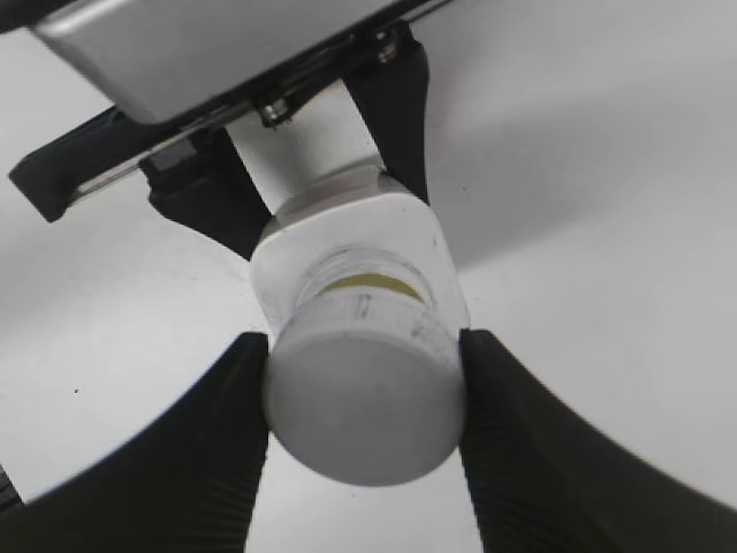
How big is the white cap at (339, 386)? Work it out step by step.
Real span ≈ 3.7 cm
Endpoints: (265, 386), (464, 386)
Apparent span = 464 − 265 = 199 px
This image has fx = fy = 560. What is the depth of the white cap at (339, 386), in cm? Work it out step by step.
Depth = focal length × real span / apparent span = 560 × 3.7 / 199 = 10.4 cm
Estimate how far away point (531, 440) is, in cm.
7.8
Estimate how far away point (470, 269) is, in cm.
25.8
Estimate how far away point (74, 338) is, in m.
0.266
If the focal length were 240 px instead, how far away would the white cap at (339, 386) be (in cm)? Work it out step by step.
Depth = focal length × real span / apparent span = 240 × 3.7 / 199 = 4.5 cm
